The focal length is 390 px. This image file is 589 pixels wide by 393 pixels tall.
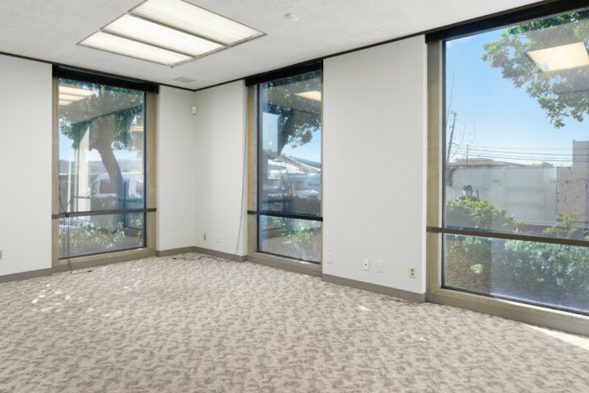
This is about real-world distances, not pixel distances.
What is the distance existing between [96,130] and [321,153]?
3.56 meters

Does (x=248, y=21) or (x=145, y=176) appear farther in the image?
(x=145, y=176)

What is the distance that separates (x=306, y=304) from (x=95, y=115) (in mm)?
4379

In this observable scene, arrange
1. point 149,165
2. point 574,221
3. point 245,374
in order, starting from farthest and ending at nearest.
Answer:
point 149,165
point 574,221
point 245,374

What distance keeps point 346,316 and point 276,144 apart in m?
3.08

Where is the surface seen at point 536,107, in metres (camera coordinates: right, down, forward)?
(2.33, -0.86, 3.72)

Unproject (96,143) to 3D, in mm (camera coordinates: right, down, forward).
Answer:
(-3076, -838, 6082)

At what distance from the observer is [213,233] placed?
22.5ft

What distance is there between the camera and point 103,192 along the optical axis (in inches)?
243

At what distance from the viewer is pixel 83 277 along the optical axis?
534 centimetres

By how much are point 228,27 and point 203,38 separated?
450 millimetres

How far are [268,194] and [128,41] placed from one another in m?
2.93

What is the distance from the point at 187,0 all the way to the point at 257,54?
5.36 ft

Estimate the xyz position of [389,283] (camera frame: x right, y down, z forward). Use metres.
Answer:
(1.10, 1.00, 4.59)

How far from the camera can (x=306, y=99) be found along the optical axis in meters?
5.66

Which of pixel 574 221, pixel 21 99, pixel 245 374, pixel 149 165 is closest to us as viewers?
pixel 245 374

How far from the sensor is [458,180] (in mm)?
4256

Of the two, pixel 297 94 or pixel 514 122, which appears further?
pixel 297 94

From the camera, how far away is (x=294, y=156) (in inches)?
231

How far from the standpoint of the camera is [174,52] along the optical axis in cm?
495

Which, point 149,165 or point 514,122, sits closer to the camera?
point 514,122

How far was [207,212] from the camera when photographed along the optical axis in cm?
696

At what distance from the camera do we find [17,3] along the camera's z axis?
352 centimetres
